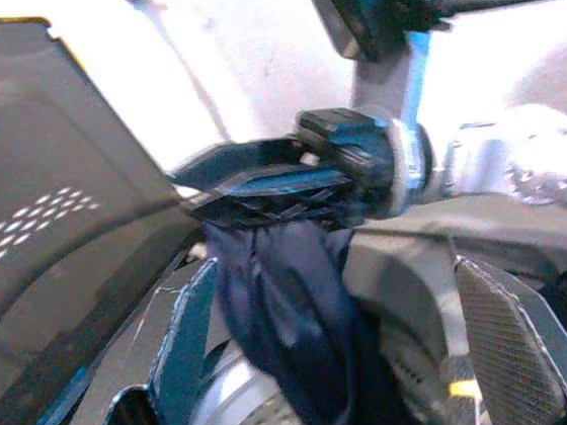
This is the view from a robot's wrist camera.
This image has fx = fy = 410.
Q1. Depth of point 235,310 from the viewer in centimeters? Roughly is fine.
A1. 42

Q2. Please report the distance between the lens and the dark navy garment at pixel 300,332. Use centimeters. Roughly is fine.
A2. 40

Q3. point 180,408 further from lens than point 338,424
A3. No.

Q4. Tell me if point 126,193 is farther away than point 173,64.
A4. No.

